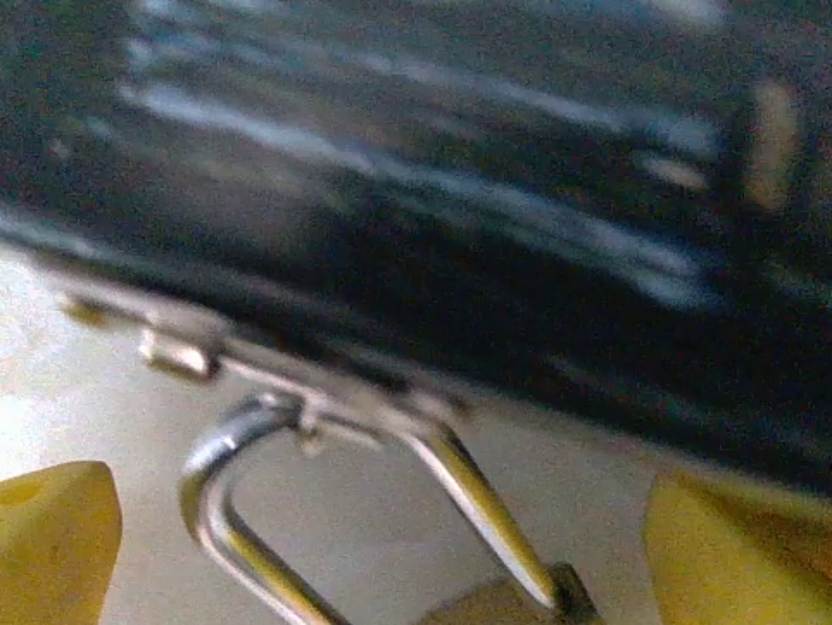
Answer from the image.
Q1. Where is the padlock seen at (534, 615) left-right relative to the gripper fingers, and how far? Report lengths in metres.
A1. 0.017 m to the right.

Q2. From the gripper's perspective, how far above or below its aim is the padlock seen at (534, 615)? Report lengths in metres.
A2. 0.004 m down.

